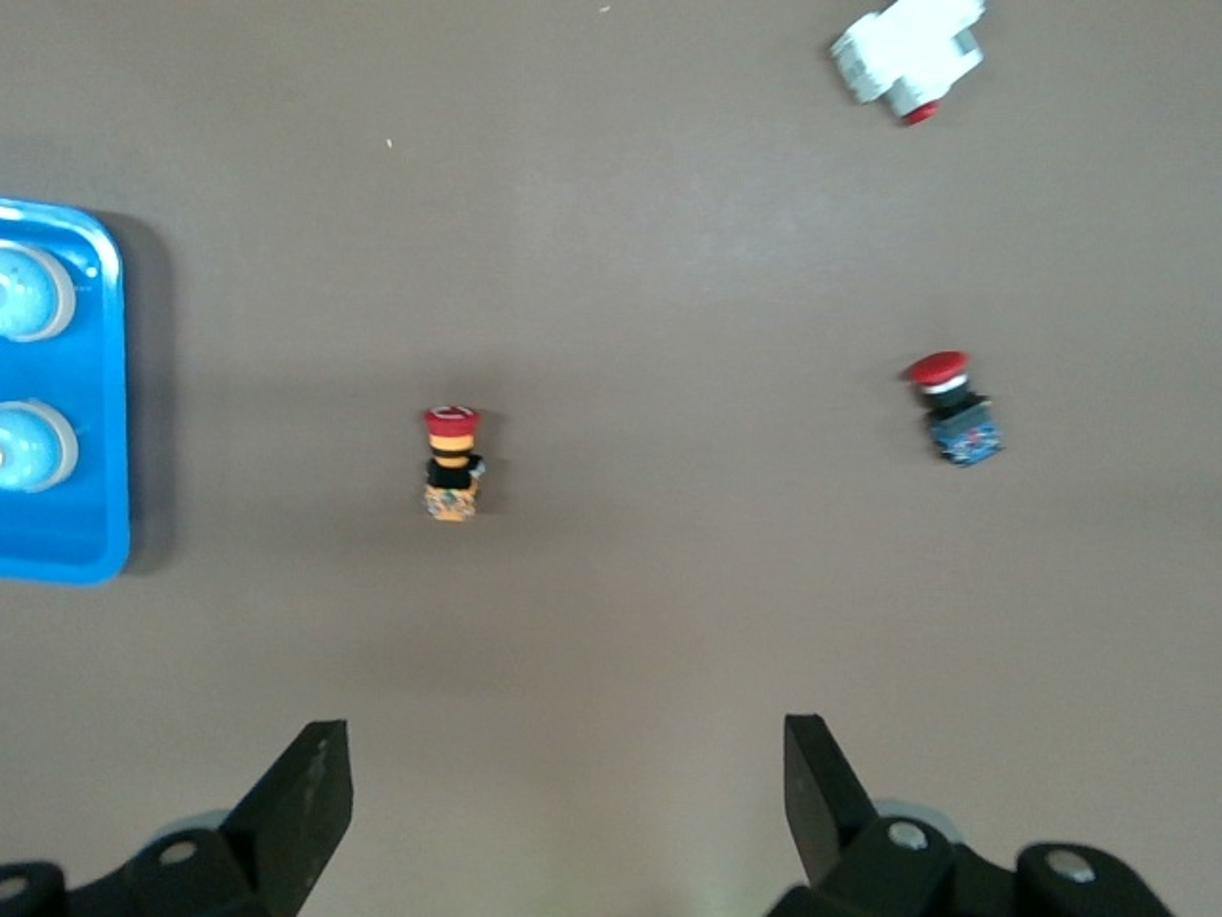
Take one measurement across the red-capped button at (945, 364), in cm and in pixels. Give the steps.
True size ≈ 3.9 cm
Edges: (913, 379), (967, 355)
Size in the image = √((967 - 913)² + (379 - 355)²) = 59 px
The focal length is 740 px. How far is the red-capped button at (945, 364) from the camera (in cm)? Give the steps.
Distance from the camera = focal length × true size / size in the image = 740 × 3.9 / 59 = 48.9 cm
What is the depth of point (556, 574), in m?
0.572
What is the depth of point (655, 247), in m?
0.516
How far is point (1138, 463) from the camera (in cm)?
55.8
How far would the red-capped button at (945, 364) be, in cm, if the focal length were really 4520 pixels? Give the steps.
Distance from the camera = focal length × true size / size in the image = 4520 × 3.9 / 59 = 298.8 cm
